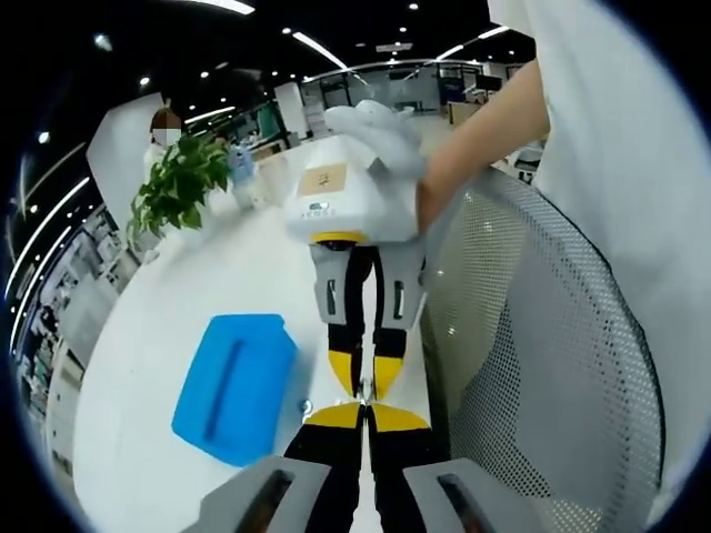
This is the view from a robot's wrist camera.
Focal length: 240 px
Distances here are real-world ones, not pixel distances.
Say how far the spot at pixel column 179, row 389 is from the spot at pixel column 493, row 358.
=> 43.4 centimeters
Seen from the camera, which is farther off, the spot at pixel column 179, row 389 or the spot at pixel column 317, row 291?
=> The spot at pixel column 179, row 389
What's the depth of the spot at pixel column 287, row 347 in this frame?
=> 24.8 centimeters
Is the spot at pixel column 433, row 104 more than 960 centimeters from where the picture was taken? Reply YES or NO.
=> NO
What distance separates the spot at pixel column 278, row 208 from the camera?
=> 58.9 centimeters
